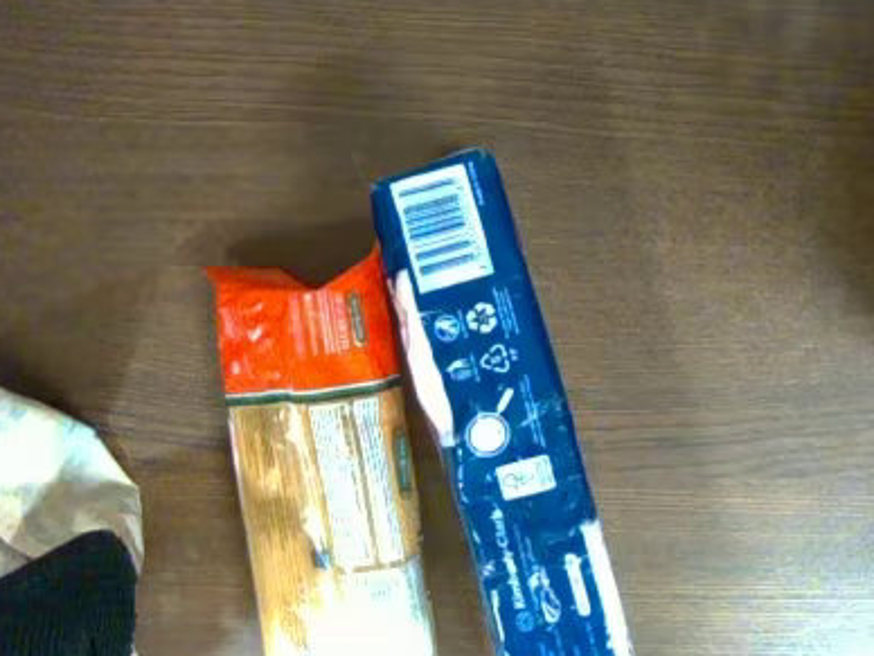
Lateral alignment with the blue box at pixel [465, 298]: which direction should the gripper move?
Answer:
left
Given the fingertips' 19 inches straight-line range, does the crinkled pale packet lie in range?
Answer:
yes
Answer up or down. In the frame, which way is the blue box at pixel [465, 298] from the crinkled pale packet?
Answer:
up
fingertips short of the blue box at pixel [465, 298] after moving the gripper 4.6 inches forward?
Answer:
yes
